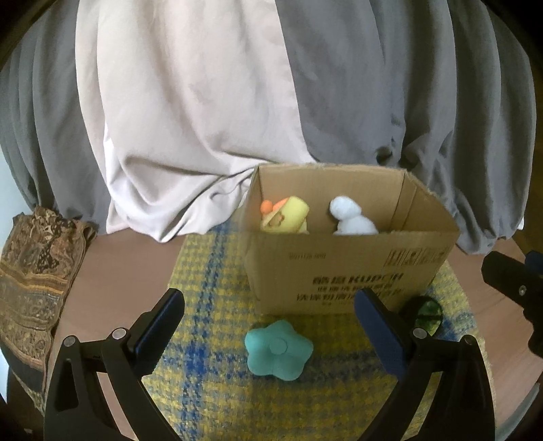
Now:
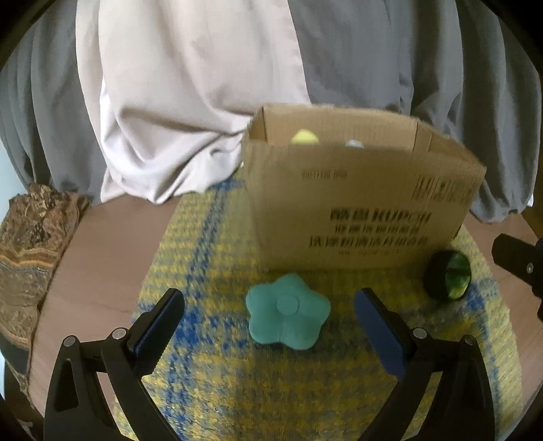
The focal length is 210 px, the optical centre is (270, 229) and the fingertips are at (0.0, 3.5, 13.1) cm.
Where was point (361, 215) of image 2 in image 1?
[339, 280]
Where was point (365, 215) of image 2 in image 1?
[342, 280]
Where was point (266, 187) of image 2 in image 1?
[260, 264]
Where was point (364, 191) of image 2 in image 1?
[341, 265]
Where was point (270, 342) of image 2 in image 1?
[264, 374]
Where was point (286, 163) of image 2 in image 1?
[275, 248]
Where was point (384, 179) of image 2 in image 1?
[358, 256]
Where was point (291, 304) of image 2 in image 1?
[280, 346]
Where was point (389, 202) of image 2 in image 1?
[363, 270]
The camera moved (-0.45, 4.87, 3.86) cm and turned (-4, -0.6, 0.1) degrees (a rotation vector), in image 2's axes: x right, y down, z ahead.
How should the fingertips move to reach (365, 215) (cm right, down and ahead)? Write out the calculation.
In image 1: (342, 280)
Lens distortion: too large to triangulate
Depth ≈ 16.3 cm
Right of the camera ≈ 8.0 cm
Down from the camera ≈ -1.1 cm
Offset = (right, down, depth) - fingertips = (8.0, -1.1, 16.3) - (0.0, 3.5, 13.1) = (8.0, -4.6, 3.2) cm
Between the fingers? no
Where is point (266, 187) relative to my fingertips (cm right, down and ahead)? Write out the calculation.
In image 1: (260, 264)
Lens distortion: small
With the camera's turn undone = (260, 264) rotated by (4, 0.6, -0.1) degrees = (262, 249)
Shift in y = 249 - 187 = 62 px
Pixels from centre = 249 - 229 = 20 px
Depth = (focal length × move down - pixels from centre × move ahead) / shift = (210 × 4.87 - 20 × 3.86) / 62 = (1022.7 - 77.2) / 62 = 945.5 / 62 = 15.2 cm
Right of the camera = (x - centre x) × depth / focal length = (266 - 270) × 15.2 / 210 = -0.3 cm
Down from the camera = (y - centre y) × depth / focal length = (187 - 229) × 15.2 / 210 = -3.0 cm
Offset = (right, down, depth) - fingertips = (-0.3, -3.0, 15.2) - (0.0, 3.5, 13.1) = (-0.3, -6.5, 2.1) cm
Between the fingers? no
